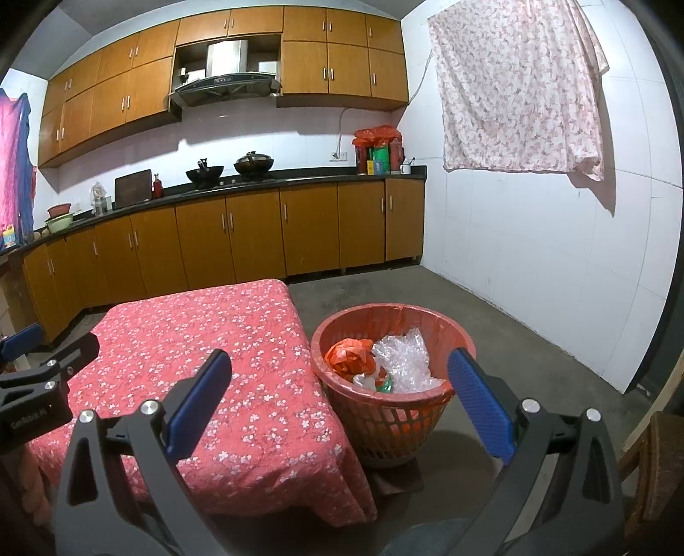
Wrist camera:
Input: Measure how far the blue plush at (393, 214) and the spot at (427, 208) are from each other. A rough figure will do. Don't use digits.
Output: not in view
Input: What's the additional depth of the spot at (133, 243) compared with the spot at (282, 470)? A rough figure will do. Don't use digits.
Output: one hundred twenty-five centimetres
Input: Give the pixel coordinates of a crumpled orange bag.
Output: (348, 357)
